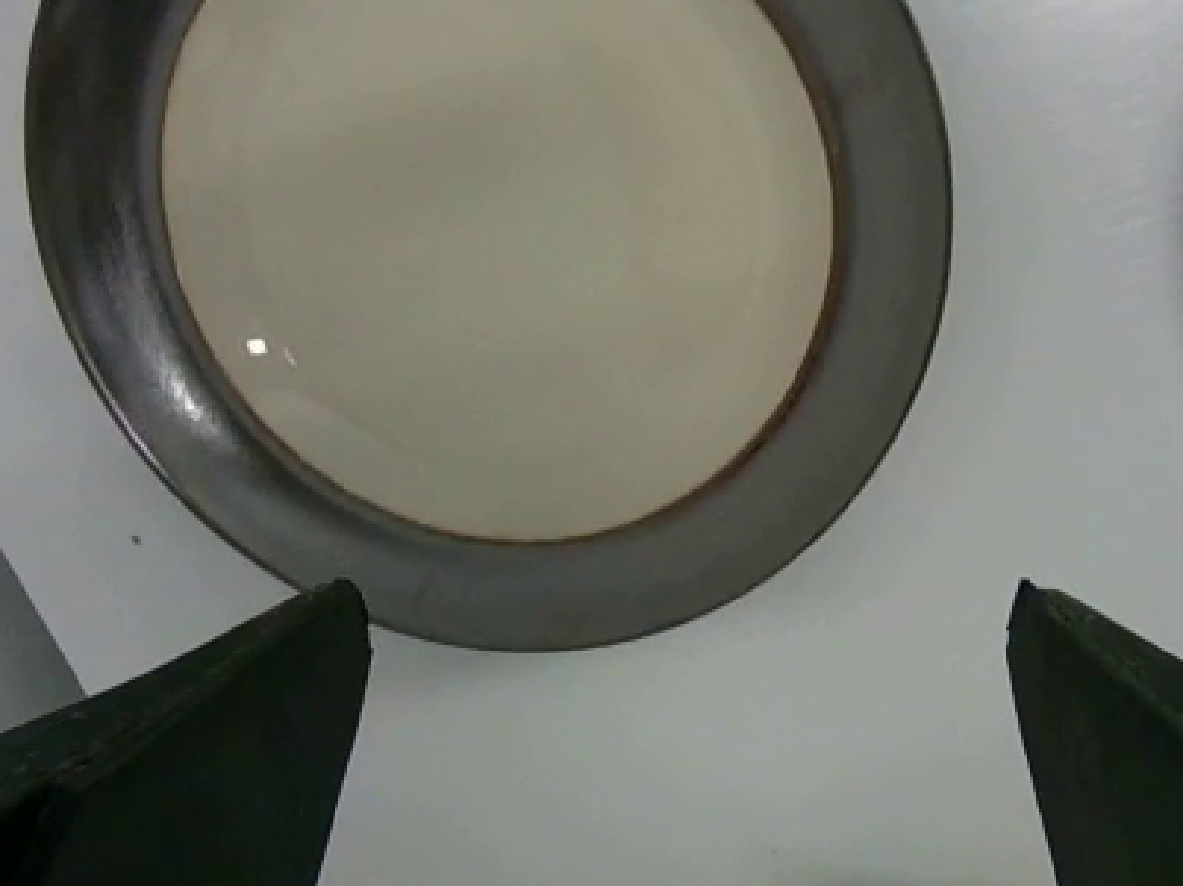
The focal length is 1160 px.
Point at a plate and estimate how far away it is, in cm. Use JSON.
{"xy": [484, 133], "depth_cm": 29.1}
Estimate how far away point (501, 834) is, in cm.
37.4
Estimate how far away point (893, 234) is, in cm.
27.1
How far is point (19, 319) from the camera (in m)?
0.320
